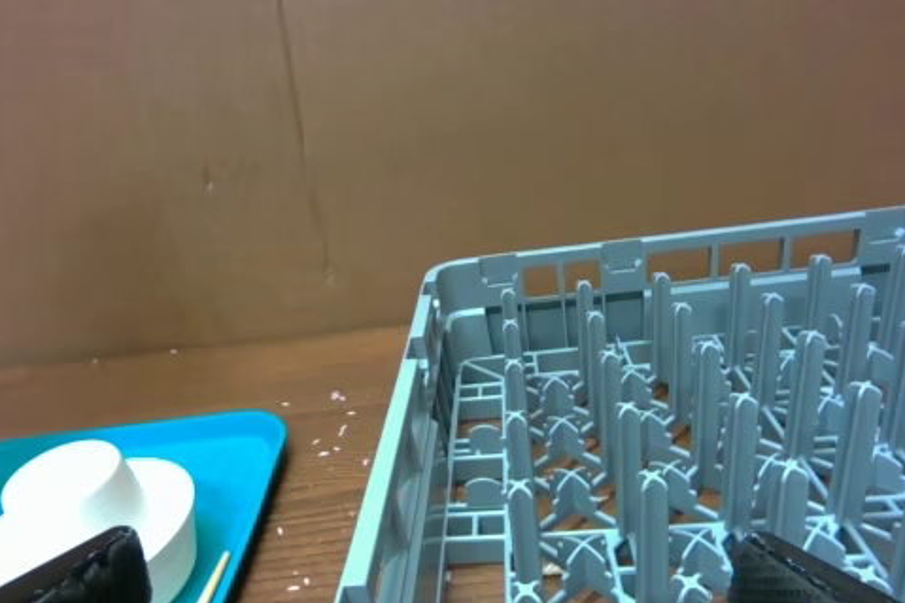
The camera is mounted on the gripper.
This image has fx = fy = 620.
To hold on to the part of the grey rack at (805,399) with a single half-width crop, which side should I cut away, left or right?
left

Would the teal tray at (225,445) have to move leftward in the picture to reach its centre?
no

